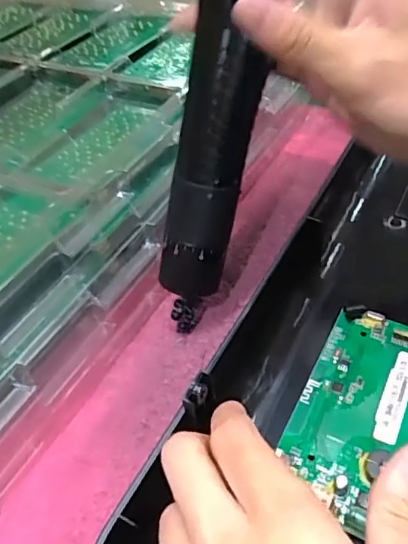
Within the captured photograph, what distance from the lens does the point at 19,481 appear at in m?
0.26

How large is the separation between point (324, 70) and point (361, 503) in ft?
0.59

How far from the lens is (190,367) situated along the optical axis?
0.29 metres

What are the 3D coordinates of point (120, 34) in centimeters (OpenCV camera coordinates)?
(-6.8, -19.5, 43.4)

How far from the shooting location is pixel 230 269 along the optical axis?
1.102 ft

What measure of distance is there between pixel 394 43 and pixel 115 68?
0.23m

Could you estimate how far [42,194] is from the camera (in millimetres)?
314

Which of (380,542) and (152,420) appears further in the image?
(152,420)

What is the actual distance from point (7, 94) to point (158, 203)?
6.71 inches

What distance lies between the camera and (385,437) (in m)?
0.24

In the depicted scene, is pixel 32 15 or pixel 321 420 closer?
pixel 321 420

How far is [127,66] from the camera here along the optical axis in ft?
1.25

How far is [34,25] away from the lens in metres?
0.48

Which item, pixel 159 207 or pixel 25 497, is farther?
pixel 159 207

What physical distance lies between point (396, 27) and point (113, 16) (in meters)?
0.33

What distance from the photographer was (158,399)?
11.08 inches

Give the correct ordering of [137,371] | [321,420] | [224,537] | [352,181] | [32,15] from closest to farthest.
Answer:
[224,537]
[321,420]
[137,371]
[352,181]
[32,15]

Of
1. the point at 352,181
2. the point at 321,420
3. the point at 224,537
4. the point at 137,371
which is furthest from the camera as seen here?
the point at 352,181

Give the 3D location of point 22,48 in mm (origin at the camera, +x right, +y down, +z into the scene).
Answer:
(-144, -180, 433)

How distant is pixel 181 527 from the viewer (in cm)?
19.3

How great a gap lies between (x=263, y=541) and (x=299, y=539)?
0.01 m

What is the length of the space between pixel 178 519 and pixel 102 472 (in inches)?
2.84

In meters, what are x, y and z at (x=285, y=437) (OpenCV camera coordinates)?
(0.038, 0.075, 0.251)
